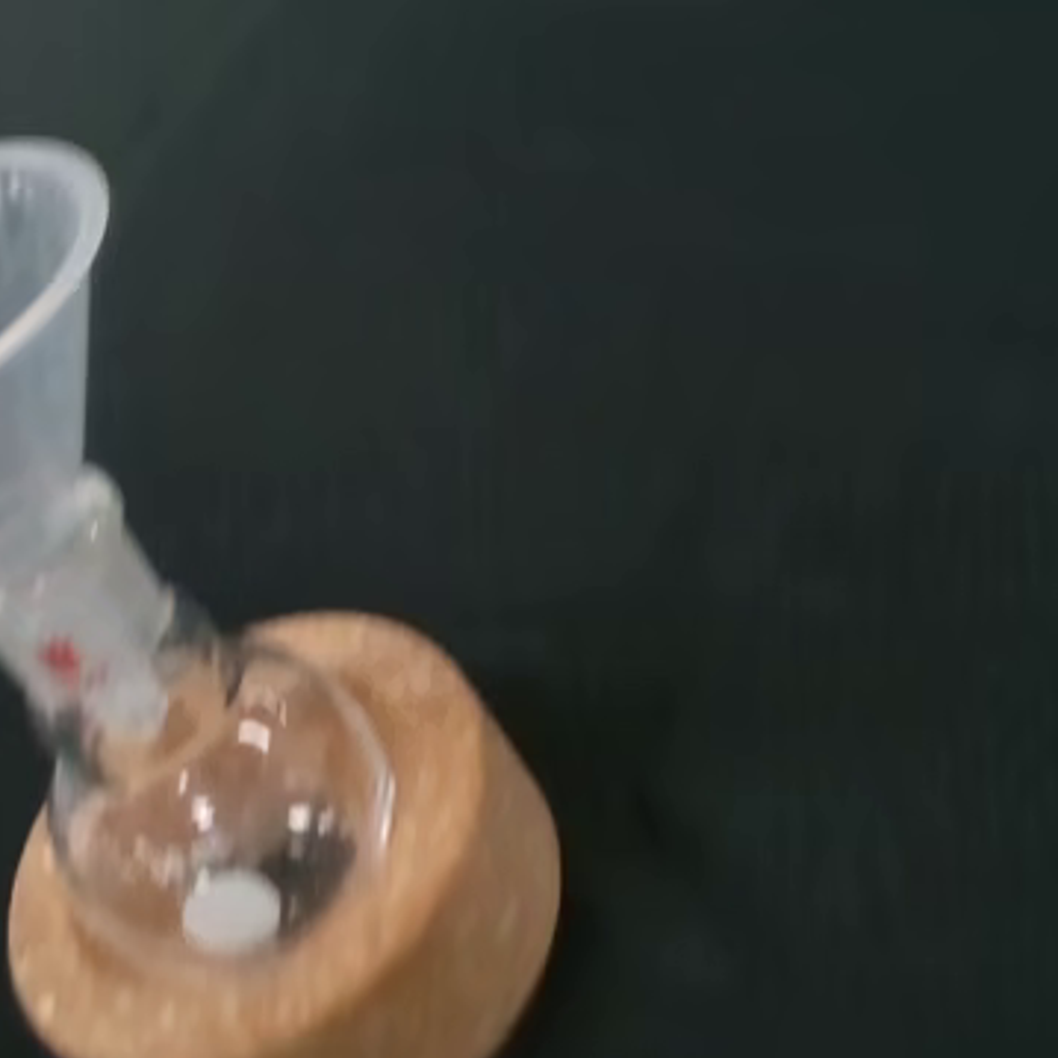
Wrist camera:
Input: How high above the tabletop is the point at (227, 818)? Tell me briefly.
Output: Its height is 4.7 cm.
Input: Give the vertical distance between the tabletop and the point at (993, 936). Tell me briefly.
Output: It's 0.0 cm up.
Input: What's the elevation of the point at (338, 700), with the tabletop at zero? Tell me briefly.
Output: It's 4.2 cm up.
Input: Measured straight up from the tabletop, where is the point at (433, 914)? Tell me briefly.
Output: It's 3.0 cm up.
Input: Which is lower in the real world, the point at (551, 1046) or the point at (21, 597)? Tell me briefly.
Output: It's the point at (551, 1046).
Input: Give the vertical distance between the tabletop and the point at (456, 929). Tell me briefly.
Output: It's 2.4 cm up.
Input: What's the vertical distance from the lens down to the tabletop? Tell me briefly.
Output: The camera is at 21.5 cm.
